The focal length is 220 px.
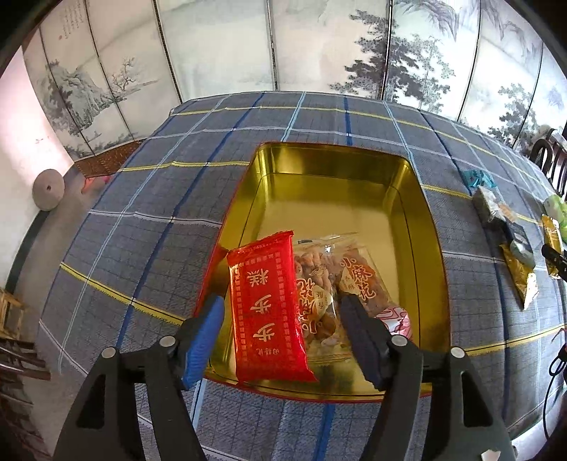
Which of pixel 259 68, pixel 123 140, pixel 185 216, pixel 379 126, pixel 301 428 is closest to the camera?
pixel 301 428

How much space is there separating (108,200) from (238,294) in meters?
0.32

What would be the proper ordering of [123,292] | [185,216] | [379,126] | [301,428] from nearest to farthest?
[301,428] < [123,292] < [185,216] < [379,126]

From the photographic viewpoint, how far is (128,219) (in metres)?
0.25

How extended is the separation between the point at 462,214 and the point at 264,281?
10.82 inches

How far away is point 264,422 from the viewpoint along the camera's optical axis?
124 millimetres

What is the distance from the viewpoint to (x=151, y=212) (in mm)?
254

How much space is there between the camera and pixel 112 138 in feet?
3.48

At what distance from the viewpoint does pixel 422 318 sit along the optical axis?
15.1 centimetres

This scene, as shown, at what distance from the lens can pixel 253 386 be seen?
0.461 ft

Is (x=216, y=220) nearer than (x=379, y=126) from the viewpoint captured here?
Yes

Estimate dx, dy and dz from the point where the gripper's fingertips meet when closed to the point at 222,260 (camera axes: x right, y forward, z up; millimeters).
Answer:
(-47, 37, 20)

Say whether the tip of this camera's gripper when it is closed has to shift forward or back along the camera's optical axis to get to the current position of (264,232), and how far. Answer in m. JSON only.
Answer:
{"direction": "forward", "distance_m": 0.092}

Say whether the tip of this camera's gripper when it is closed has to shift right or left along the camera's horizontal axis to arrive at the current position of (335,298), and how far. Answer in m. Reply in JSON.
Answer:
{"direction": "right", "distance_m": 0.040}

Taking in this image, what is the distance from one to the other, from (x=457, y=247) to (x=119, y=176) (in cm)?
54.7

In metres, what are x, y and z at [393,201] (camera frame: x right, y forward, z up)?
(0.135, 0.237, 0.048)

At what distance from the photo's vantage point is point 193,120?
41.0 cm

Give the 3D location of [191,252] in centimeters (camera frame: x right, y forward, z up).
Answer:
(-9.4, 21.4, -1.2)

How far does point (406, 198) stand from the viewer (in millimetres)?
215

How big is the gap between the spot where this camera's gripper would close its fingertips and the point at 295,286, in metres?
0.02

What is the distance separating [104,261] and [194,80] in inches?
39.73

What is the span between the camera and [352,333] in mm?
90

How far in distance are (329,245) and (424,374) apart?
13.7 centimetres

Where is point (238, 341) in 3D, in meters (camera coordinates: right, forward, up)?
(-0.032, 0.144, -0.072)

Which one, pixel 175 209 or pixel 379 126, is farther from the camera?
pixel 379 126

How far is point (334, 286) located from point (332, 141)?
0.813 ft

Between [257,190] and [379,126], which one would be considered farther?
[379,126]
